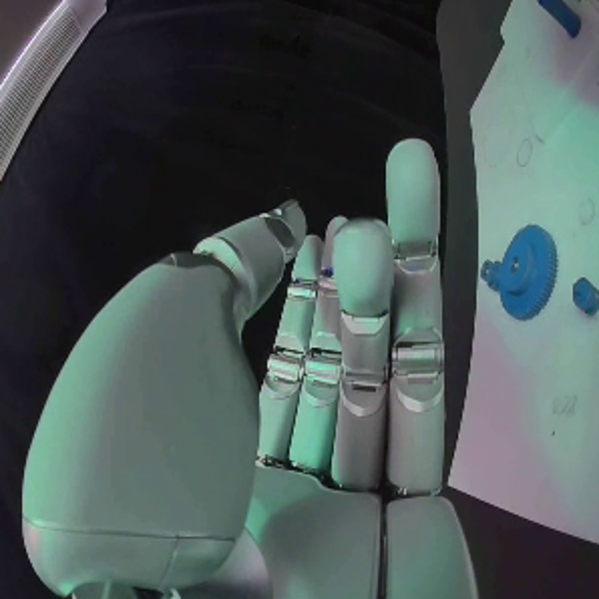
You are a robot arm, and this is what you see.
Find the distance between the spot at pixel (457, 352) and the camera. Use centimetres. Roughly 27.8 cm.
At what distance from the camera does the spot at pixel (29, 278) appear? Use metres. Around 0.568 m.
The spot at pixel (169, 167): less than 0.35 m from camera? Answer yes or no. No
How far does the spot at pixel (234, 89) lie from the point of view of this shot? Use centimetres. 71.1 cm or so.
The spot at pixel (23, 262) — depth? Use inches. Estimated at 22.7 in.
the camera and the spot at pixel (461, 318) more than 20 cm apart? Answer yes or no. Yes
